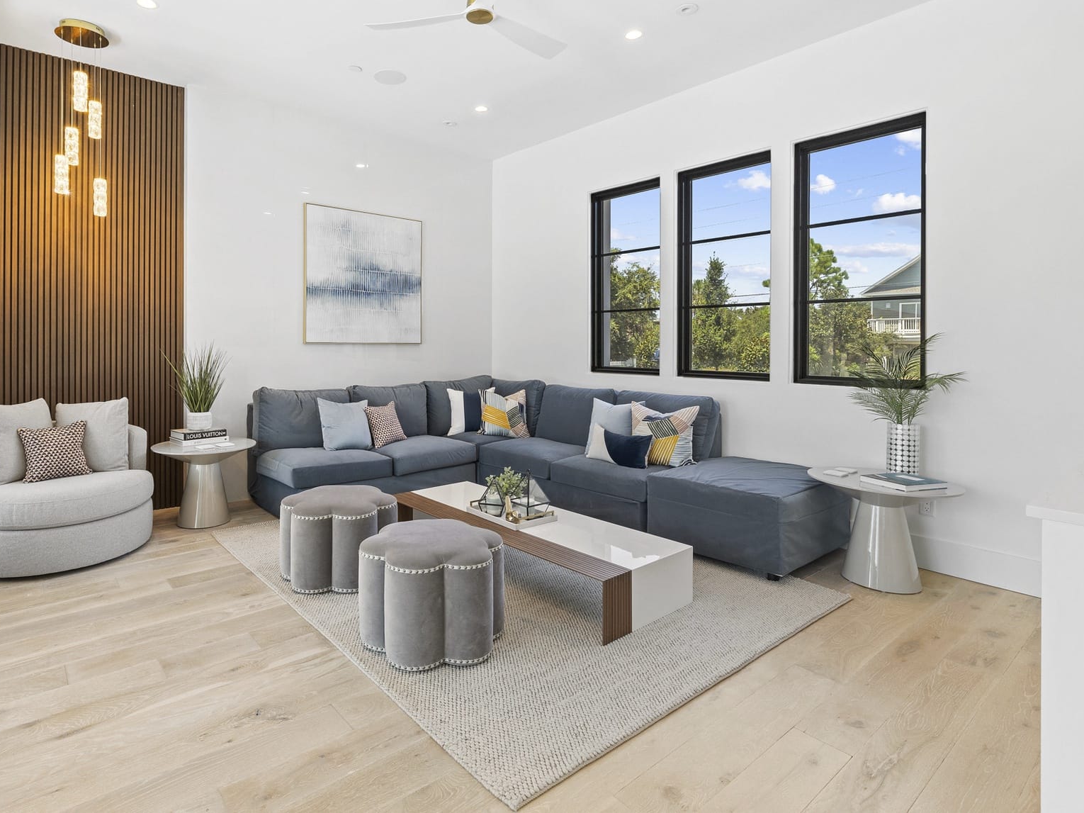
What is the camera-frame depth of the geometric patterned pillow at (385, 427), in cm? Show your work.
Opposite edges: (370, 405), (379, 448)
Physical size across the line of sight ≈ 32.8 cm
Size in pixels = √((379 − 370)² + (448 − 405)²) = 44 px
Focal length ≈ 650 px
Depth = focal length × physical size ÷ size in pixels = 650 × 32.8 ÷ 44 = 484.5 cm
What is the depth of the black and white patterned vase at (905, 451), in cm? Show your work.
Opposite edges: (904, 423), (903, 473)
Physical size across the line of sight ≈ 25.9 cm
Size in pixels = √((904 − 903)² + (473 − 423)²) = 50 px
Depth = focal length × physical size ÷ size in pixels = 650 × 25.9 ÷ 50 = 336.7 cm
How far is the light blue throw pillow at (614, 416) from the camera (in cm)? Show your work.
Opposite edges: (590, 416), (632, 421)
Physical size across the line of sight ≈ 28.8 cm
Size in pixels = √((632 − 590)² + (421 − 416)²) = 42 px
Depth = focal length × physical size ÷ size in pixels = 650 × 28.8 ÷ 42 = 445.7 cm
